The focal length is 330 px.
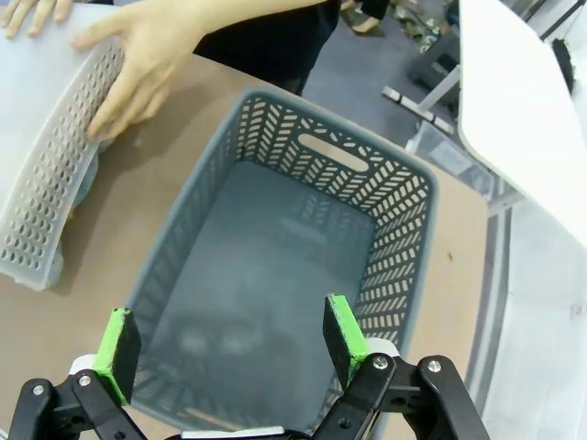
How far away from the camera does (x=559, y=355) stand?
0.961 meters

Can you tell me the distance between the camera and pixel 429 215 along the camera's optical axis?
30.6 centimetres

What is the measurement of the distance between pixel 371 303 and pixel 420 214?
109 mm

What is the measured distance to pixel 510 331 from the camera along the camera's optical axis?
1.311 meters

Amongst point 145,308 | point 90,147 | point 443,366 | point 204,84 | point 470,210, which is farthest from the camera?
point 470,210

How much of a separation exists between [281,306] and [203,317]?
86 mm

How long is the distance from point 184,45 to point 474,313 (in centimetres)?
49.7

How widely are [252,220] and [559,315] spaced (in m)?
1.408

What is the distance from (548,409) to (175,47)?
1559mm

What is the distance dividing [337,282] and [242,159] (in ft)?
0.623

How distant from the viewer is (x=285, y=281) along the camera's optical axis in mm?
372

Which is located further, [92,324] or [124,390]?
[92,324]

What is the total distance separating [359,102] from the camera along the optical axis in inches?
64.64

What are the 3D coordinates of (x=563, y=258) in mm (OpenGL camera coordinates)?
(1220, -137, -1142)

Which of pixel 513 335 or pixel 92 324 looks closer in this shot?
pixel 92 324

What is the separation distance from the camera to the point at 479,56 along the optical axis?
0.711 m

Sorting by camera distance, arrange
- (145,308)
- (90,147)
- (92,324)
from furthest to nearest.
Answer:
1. (92,324)
2. (90,147)
3. (145,308)

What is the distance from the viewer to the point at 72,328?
0.295 m

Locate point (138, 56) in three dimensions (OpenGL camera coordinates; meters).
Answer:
(-0.136, 0.151, -0.245)

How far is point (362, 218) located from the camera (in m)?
0.423

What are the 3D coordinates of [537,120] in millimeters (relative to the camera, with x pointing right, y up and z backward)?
(670, 294, -702)

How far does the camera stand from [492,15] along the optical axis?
2.938ft

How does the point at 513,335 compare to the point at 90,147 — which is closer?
the point at 90,147
